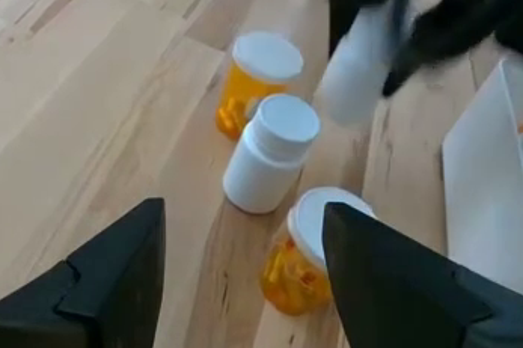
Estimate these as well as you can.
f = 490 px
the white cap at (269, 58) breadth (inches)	1.8
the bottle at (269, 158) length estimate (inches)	3.0
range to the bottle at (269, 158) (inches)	10.8
